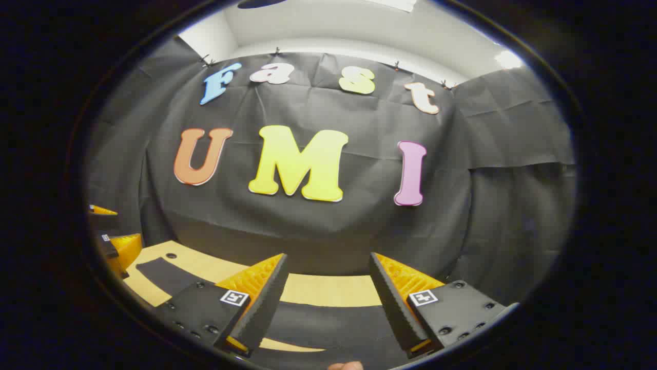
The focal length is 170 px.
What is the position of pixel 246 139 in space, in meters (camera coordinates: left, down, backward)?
(0.341, -0.232, -0.595)

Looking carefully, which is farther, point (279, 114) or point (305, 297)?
point (279, 114)

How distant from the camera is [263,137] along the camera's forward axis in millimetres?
597

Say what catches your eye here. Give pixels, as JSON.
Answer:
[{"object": "jeans", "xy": [329, 324]}]

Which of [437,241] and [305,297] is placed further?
[437,241]

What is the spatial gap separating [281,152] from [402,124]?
1.916ft

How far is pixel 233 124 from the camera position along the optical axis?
597 mm

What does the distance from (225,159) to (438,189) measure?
97.2cm

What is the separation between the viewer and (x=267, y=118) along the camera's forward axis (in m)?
0.610

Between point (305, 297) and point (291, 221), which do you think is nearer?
point (305, 297)

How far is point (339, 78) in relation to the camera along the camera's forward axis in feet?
2.242

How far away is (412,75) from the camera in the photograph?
74.4 centimetres

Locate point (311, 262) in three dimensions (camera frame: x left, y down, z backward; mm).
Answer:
(69, 321, -586)

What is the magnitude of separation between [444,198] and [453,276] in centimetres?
56.2

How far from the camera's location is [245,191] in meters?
0.564

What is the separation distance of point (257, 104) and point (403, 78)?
2.830ft

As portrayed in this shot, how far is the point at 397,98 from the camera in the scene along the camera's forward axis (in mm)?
715

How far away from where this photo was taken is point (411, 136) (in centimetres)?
69.2
